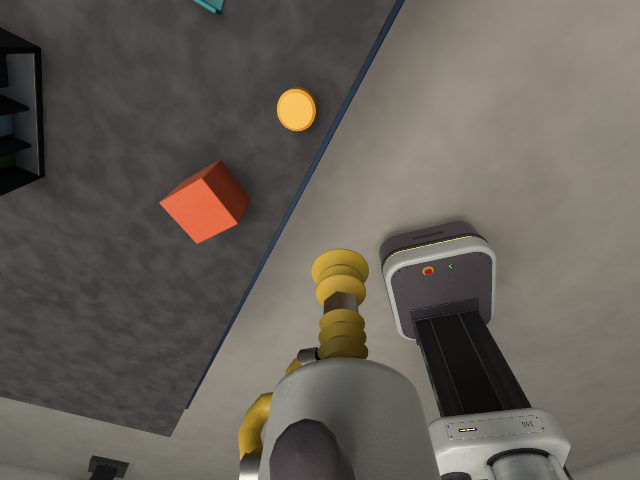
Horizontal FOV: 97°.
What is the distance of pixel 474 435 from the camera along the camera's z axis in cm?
77.6

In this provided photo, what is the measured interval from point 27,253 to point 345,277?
2.447 ft

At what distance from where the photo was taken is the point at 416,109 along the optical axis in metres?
1.124

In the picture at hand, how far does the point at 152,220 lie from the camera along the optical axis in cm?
51.1

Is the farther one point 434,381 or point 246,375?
point 246,375

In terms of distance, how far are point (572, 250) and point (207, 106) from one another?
1.822 m

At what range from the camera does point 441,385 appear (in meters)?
1.128

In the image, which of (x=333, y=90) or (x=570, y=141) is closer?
(x=333, y=90)

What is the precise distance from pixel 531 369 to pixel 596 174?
4.871ft

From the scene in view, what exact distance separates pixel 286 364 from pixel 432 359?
3.993 feet

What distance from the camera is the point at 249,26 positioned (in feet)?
1.149

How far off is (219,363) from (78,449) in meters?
2.557

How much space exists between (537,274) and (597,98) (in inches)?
34.70

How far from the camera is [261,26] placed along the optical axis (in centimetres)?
35.0

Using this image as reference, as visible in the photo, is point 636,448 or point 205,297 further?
point 636,448

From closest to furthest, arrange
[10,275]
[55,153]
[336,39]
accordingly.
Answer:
1. [336,39]
2. [55,153]
3. [10,275]

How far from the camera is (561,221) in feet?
4.512

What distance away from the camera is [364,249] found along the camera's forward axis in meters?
1.507

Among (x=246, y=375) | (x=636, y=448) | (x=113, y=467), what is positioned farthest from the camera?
(x=113, y=467)

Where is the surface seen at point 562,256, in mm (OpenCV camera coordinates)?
(1269, 86, 1488)

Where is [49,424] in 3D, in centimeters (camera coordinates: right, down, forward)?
(-267.2, 182.3, 281.0)

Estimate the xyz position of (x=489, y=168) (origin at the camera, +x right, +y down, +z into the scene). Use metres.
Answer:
(0.741, -0.313, 1.244)

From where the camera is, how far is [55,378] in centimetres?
82.0
